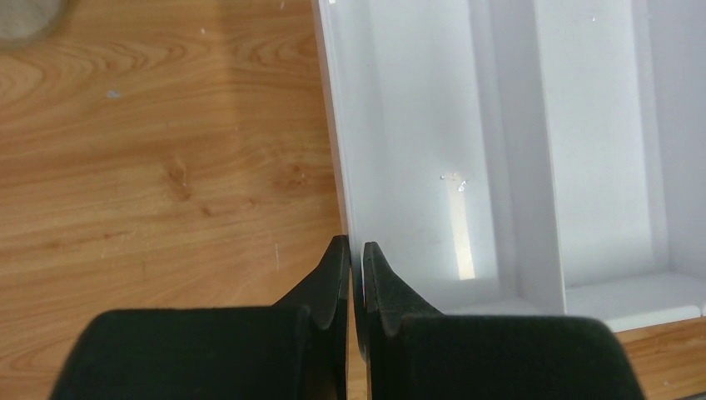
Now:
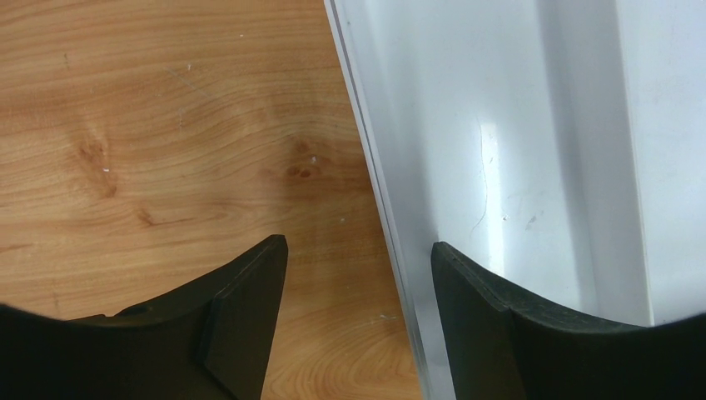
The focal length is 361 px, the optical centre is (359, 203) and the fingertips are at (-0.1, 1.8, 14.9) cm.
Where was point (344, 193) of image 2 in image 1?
[318, 192]
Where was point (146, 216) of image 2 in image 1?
[207, 210]
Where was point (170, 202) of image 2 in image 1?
[221, 201]
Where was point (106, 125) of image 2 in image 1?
[186, 159]
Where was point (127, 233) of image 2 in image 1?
[194, 221]
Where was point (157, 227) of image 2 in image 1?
[213, 216]
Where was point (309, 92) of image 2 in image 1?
[302, 141]
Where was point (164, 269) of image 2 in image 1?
[216, 241]
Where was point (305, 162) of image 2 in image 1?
[298, 176]
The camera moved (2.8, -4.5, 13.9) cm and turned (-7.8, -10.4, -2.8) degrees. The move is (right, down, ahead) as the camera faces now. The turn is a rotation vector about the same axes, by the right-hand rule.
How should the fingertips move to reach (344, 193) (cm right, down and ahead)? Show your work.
Same point in image 1: (318, 192)
Lens distortion: small
With the camera's turn undone = (318, 192) rotated by (7.8, 10.4, 2.8) degrees = (386, 142)
Disparity in y = 142 - 193 = -51 px
Pixels from centre = 142 - 203 = -61 px
Depth = (focal length * move down - pixels from centre * move ahead) / disparity = (361 * (-4.5) - (-61) * 13.9) / (-51) = (-1624.5 - (-847.9)) / (-51) = -776.6 / (-51) = 15.2 cm
Right of the camera = (x - centre x) * depth / focal length = (344 - 359) * 15.2 / 361 = -0.6 cm
Down from the camera = (y - centre y) * depth / focal length = (193 - 203) * 15.2 / 361 = -0.4 cm
Offset = (right, down, depth) - fingertips = (-0.6, -0.4, 15.2) - (-0.1, 1.8, 14.9) = (-0.5, -2.2, 0.3) cm
Would the fingertips close on that exact spot? no
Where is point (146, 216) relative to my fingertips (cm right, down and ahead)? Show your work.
Same point in image 1: (207, 210)
Lens distortion: small
With the camera's turn undone = (207, 210) rotated by (7.8, 10.4, 2.8) degrees = (280, 156)
Disparity in x = 280 - 146 = 134 px
Pixels from centre = 280 - 359 = -79 px
Depth = (focal length * move right - pixels from centre * move ahead) / disparity = (361 * 2.8 - (-79) * 13.9) / 134 = (1010.8 - (-1098.1)) / 134 = 2108.9 / 134 = 15.7 cm
Right of the camera ≈ -9.4 cm
Down from the camera ≈ 0.5 cm
Offset = (right, down, depth) - fingertips = (-9.4, 0.5, 15.7) - (-0.1, 1.8, 14.9) = (-9.3, -1.3, 0.8) cm
Would the fingertips close on that exact spot? no
